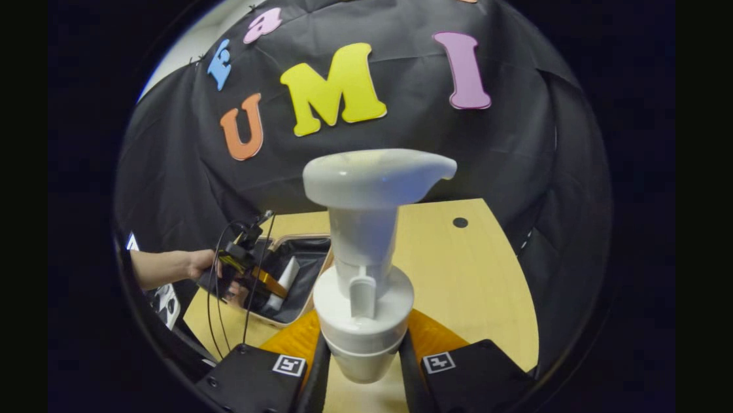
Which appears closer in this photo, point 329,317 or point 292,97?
point 329,317

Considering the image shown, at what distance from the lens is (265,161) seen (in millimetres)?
861

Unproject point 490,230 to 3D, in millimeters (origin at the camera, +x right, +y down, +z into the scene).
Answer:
(403, 75, 614)

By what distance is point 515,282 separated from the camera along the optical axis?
1.361 ft

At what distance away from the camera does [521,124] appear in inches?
22.53

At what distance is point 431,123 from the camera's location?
2.120ft

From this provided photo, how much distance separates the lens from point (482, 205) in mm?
736

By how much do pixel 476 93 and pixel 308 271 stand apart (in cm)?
82.5

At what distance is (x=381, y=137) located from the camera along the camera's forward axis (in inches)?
28.12

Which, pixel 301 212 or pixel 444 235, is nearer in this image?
pixel 444 235

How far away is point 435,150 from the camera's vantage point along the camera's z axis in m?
0.701

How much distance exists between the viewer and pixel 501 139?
626 millimetres

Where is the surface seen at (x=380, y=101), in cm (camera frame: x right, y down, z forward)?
(5.1, -40.0, 63.9)

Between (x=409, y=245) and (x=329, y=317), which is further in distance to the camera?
(x=409, y=245)

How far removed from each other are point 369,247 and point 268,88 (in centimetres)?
92.3

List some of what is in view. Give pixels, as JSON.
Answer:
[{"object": "black cloth booth wall", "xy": [159, 188]}]

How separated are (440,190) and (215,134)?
3.552ft

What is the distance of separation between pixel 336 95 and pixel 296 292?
71.9cm
